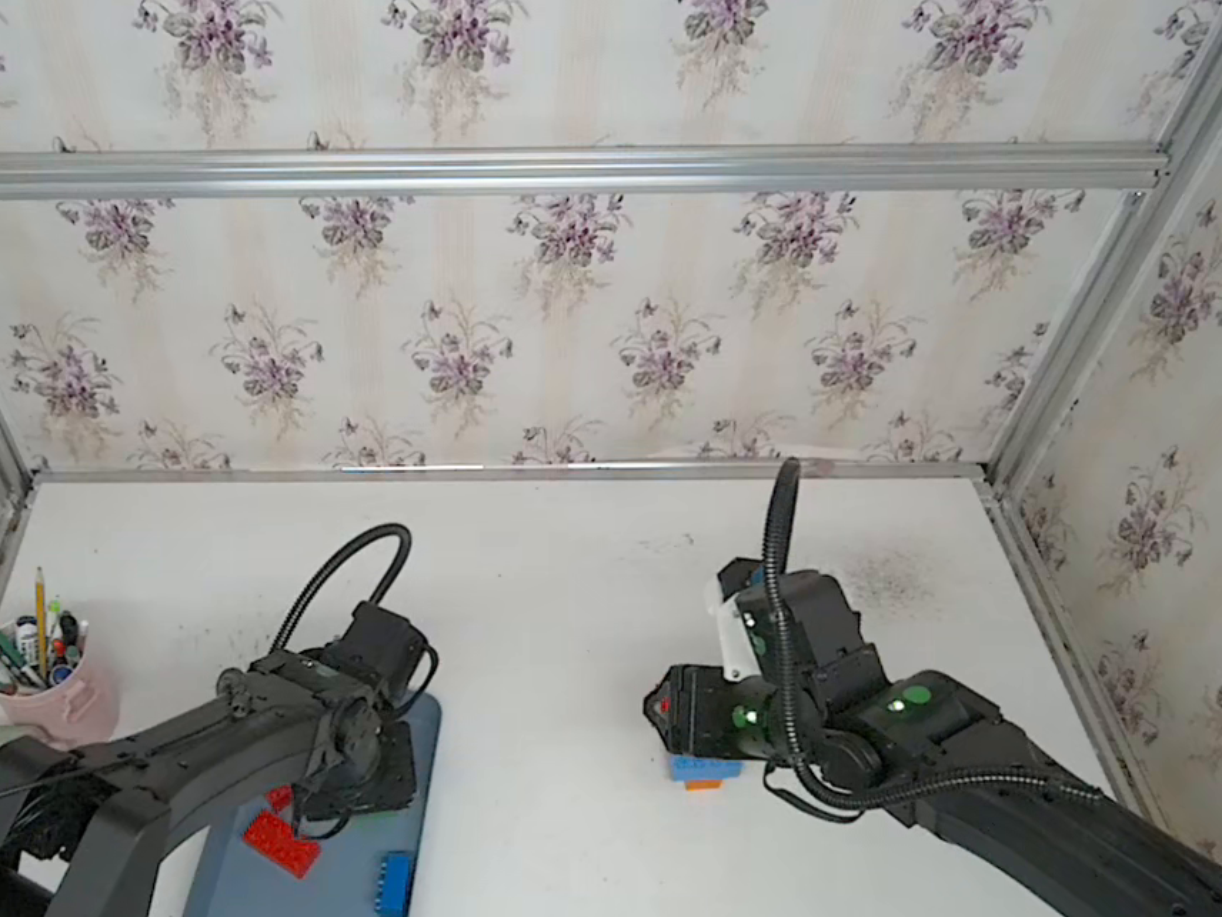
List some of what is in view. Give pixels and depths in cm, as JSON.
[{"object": "pink pen holder cup", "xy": [52, 707], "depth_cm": 92.7}]
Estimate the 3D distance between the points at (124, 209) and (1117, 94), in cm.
93.3
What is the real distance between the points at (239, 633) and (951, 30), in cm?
87.5
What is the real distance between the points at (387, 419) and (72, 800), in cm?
77.4
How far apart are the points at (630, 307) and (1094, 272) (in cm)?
46.9
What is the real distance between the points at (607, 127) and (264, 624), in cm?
60.0
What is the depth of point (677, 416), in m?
1.250
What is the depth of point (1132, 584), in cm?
107.4
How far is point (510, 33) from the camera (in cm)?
91.5
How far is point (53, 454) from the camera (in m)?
1.249
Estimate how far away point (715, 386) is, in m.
1.208
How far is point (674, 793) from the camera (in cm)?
97.2
